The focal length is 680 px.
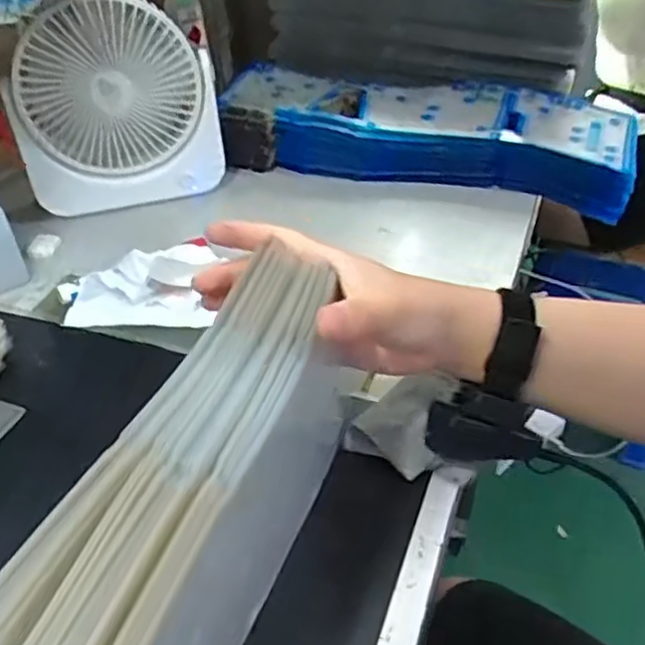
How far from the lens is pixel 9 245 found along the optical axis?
23.75 inches

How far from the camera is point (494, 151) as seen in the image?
28.18 inches

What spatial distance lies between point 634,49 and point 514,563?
1.014 meters

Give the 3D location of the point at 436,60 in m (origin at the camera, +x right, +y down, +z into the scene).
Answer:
(0.139, -0.319, 0.834)

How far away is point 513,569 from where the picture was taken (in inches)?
52.17

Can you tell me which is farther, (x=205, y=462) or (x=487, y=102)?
(x=487, y=102)

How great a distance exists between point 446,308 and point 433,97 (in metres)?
0.454

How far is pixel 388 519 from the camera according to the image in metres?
0.418

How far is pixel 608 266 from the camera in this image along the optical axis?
4.179 ft

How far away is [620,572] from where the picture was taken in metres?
1.304

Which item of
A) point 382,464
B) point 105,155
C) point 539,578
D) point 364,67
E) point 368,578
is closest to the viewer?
point 368,578

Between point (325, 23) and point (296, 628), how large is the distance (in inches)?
27.32

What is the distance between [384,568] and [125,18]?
0.510m

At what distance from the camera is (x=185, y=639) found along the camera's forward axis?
0.269 m

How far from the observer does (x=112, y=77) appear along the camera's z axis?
2.088 feet

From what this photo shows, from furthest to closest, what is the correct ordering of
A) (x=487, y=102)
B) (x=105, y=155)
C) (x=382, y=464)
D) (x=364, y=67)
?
(x=364, y=67) > (x=487, y=102) > (x=105, y=155) > (x=382, y=464)

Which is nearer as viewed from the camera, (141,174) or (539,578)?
(141,174)

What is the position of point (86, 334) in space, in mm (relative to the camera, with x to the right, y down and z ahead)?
(-198, 10, 569)

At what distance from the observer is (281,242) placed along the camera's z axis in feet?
1.360

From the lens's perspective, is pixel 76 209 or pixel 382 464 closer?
pixel 382 464

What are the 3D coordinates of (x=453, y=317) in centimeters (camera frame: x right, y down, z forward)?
(7.8, -0.3, 40.3)

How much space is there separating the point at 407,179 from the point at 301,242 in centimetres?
36.4

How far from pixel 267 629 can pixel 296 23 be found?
722 millimetres
